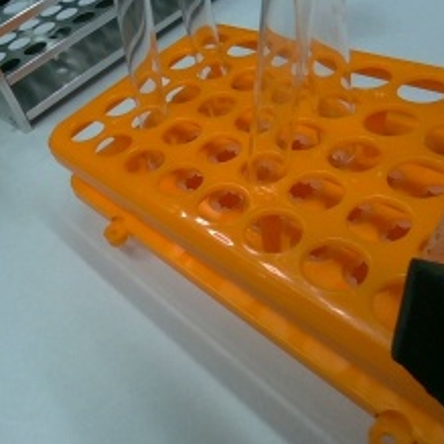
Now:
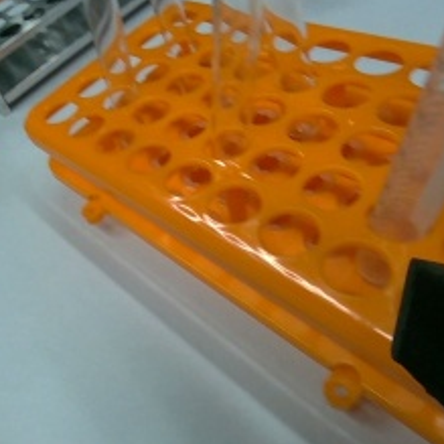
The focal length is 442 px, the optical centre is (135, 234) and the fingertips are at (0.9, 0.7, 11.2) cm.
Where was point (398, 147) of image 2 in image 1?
out of view
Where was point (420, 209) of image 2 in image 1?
out of view
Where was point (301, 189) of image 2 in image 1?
[345, 219]
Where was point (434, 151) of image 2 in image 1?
out of view
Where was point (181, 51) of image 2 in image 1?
[211, 73]
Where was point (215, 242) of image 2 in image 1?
[246, 268]
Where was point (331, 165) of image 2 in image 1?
[377, 194]
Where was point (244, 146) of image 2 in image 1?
[280, 172]
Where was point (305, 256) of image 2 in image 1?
[352, 291]
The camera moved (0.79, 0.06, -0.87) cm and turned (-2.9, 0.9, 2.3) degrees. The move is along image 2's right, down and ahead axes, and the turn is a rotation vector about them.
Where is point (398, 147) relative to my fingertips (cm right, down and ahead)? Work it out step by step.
Same point in image 1: out of view, so can't triangulate
Depth ≈ 11.5 cm
Right of the camera = (x − centre x) × depth / focal length = (398 − 135) × 11.5 / 442 = 6.8 cm
Down from the camera = (y − centre y) × depth / focal length = (147 − 234) × 11.5 / 442 = -2.3 cm
From the fingertips = (right, down, depth) − fingertips = (6.8, -2.3, 11.5) − (0.9, 0.7, 11.2) = (5.9, -3.0, 0.3) cm
Would closing now pinch that exact spot? no
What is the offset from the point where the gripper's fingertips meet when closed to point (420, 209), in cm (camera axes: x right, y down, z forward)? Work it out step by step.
Same point in image 1: out of view, so can't triangulate
Depth ≈ 12.0 cm
Right of the camera = (x − centre x) × depth / focal length = (420 − 135) × 12.0 / 442 = 7.7 cm
Down from the camera = (y − centre y) × depth / focal length = (209 − 234) × 12.0 / 442 = -0.7 cm
From the fingertips = (right, down, depth) − fingertips = (7.7, -0.7, 12.0) − (0.9, 0.7, 11.2) = (6.8, -1.4, 0.8) cm
Would closing now pinch that exact spot? no
